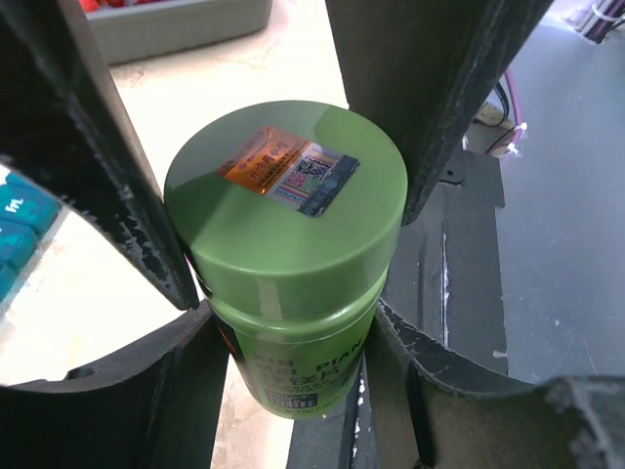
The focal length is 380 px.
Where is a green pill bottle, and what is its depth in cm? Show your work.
Pixel: (285, 194)
Edge pixels: (205, 294), (403, 207)
Apparent size = √((403 − 205)² + (294 − 207)²) = 216 px
Actual size ≈ 4.7 cm
Depth = focal length × actual size / apparent size = 380 × 4.7 / 216 = 8.3 cm
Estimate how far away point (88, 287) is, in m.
0.272
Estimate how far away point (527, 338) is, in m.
0.299
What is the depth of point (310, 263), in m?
0.069
